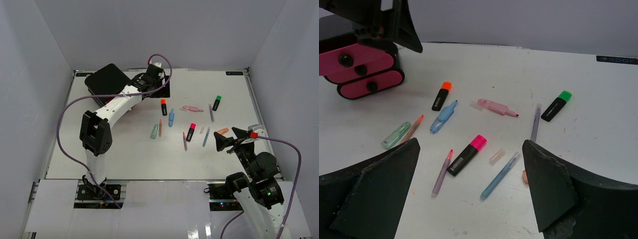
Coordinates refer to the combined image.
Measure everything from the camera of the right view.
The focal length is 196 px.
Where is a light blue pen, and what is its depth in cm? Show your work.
Location: (499, 174)
Edge pixels: (481, 199), (519, 153)
Span in the image = √((519 − 481)² + (199 − 153)²) = 60 px
Physical span ≈ 12.1 cm
Distance = focal length × physical span / span in the image = 196 × 12.1 / 60 = 39.5 cm
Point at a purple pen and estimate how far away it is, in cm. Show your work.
Location: (441, 173)
Edge pixels: (433, 197), (452, 149)
Span in the image = √((452 − 433)² + (197 − 149)²) = 52 px
Physical span ≈ 10.5 cm
Distance = focal length × physical span / span in the image = 196 × 10.5 / 52 = 39.6 cm
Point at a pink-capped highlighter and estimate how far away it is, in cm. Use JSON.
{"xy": [467, 154], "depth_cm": 41.2}
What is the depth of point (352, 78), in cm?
54.4
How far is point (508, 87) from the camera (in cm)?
55.5
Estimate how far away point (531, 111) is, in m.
0.485
